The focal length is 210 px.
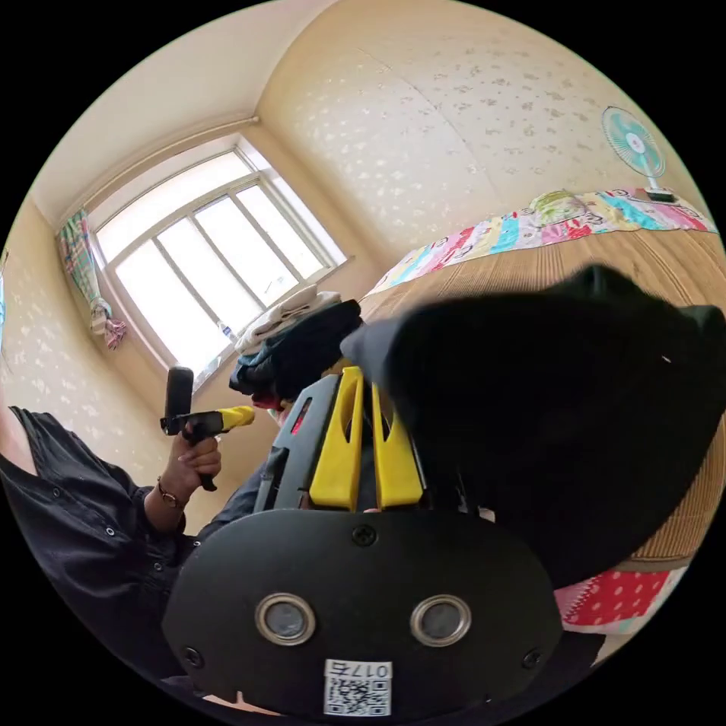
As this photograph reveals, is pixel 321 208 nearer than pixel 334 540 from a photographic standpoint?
No

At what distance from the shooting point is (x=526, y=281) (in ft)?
1.422

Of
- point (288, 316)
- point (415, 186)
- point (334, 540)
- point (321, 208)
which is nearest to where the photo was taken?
point (334, 540)

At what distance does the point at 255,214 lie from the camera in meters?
1.702

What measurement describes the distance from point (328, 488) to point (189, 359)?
6.466 ft

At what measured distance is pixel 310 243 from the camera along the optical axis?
1.973m

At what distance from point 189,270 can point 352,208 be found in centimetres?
164.0

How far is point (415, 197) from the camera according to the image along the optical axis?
1368 mm

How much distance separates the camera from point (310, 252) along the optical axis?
202.0 centimetres

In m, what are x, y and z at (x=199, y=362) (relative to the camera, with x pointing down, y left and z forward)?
(-0.014, 1.364, 1.466)

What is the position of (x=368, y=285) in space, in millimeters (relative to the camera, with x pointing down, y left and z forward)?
(-784, -57, 2075)

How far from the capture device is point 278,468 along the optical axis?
6.6 cm

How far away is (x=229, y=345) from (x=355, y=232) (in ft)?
5.415

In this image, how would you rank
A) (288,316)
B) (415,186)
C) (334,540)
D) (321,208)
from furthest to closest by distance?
(321,208), (415,186), (288,316), (334,540)

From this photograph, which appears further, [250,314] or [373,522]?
[250,314]

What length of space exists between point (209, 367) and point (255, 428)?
0.619m

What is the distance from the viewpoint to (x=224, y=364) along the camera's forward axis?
146.0 centimetres

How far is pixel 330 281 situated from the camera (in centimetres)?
189.0

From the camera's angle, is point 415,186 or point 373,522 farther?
point 415,186

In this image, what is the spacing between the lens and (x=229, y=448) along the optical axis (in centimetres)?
144.6

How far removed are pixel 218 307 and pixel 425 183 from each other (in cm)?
194.8

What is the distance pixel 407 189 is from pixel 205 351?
2.114 m

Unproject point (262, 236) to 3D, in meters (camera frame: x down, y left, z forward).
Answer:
(-1.250, 0.989, 1.743)
